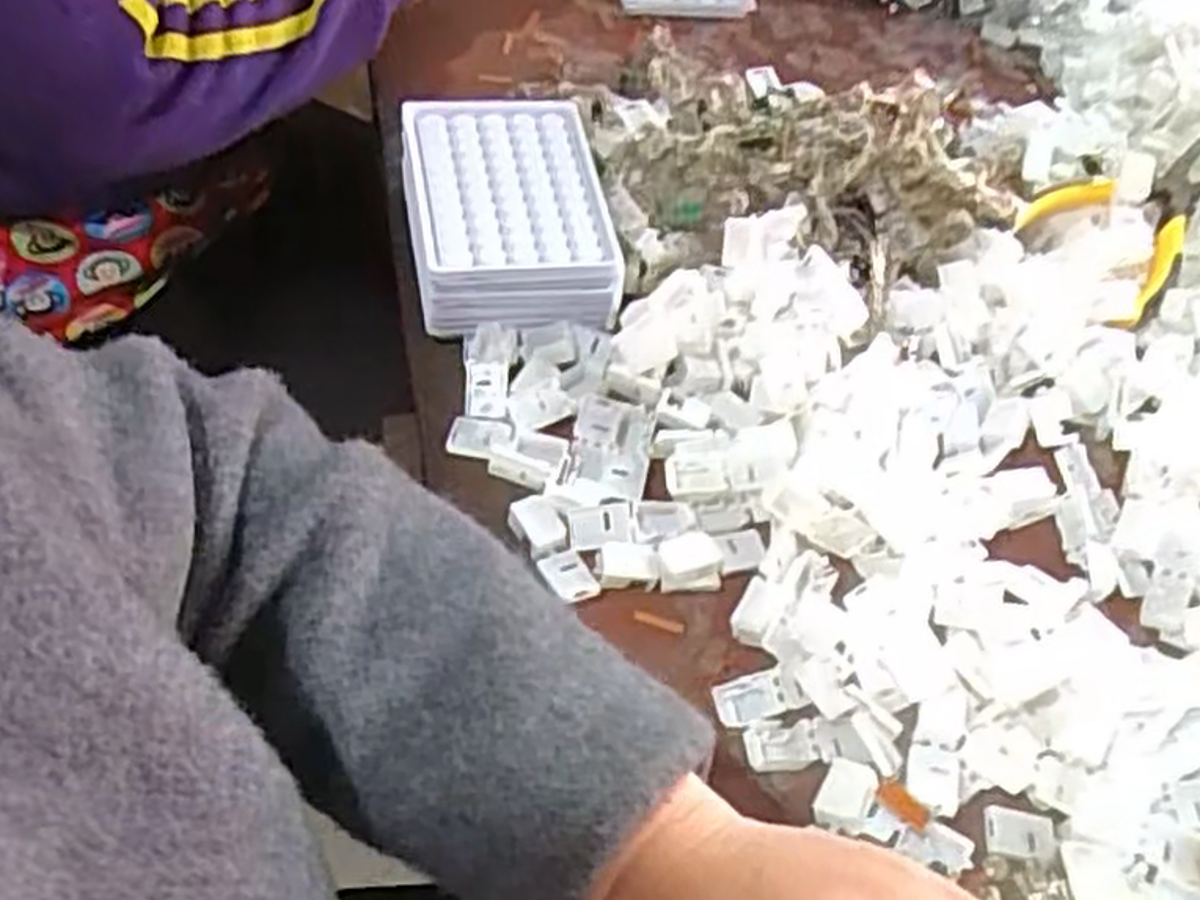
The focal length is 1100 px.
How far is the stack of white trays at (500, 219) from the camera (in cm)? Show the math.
Edges: (513, 101), (513, 327)
Real size ~ 11.4 cm
Size in pixels = 327 - 101 = 226 px
Depth = focal length * real size / size in pixels = 1100 * 11.4 / 226 = 55.5 cm
